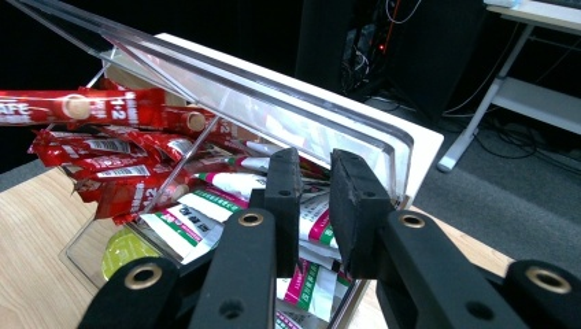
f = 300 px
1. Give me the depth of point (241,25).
Around 148.4 cm
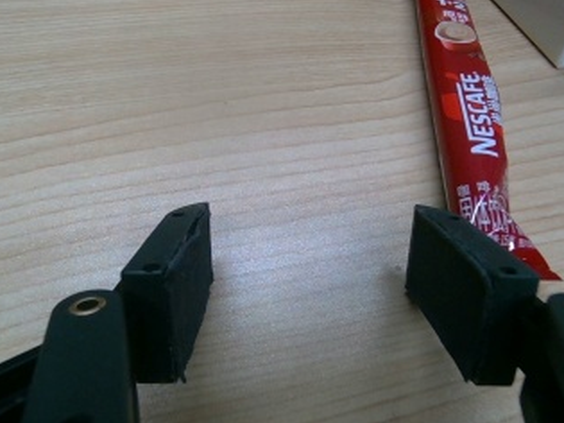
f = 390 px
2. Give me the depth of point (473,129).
Around 11.9 cm
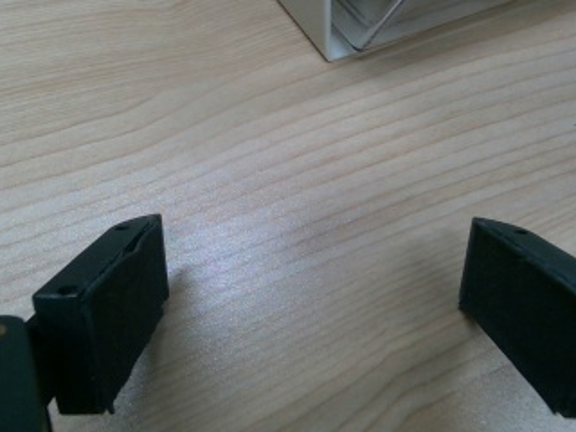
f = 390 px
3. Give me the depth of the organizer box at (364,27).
Around 13.7 cm
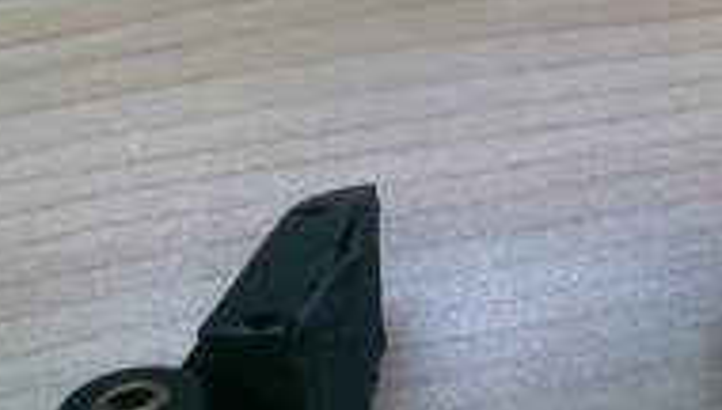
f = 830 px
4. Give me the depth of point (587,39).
Around 13.1 cm
